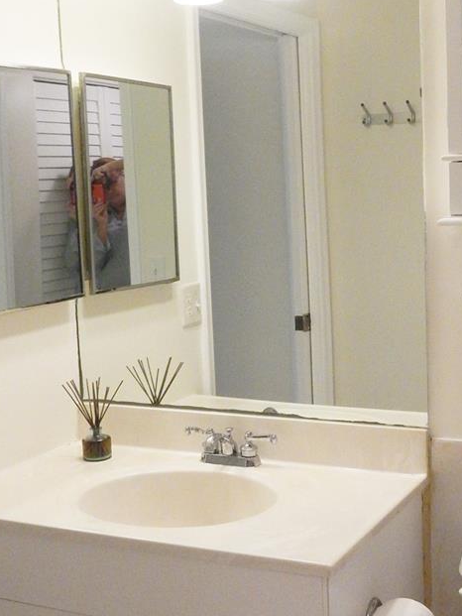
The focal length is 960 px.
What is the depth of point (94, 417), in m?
2.25
